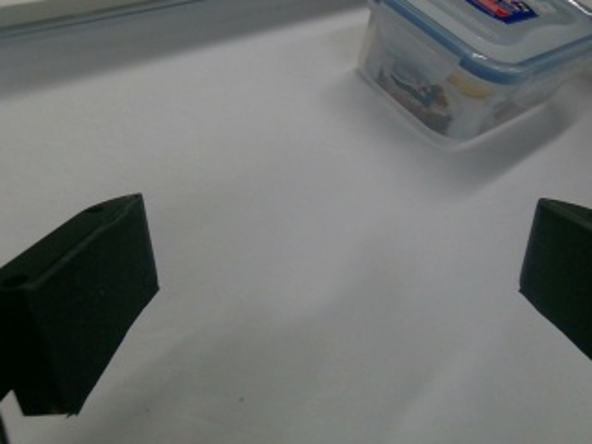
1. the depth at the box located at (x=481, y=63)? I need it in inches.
I'd estimate 6.6 in.
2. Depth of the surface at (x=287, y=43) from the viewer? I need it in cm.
The surface at (x=287, y=43) sits about 24.1 cm away.
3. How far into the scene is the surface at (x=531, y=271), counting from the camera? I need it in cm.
9.0 cm from the camera.
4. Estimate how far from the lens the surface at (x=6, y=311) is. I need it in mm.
It's roughly 60 mm from the lens.
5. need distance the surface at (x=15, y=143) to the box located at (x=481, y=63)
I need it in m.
Best guess: 0.193 m.
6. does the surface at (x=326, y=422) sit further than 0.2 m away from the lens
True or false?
false
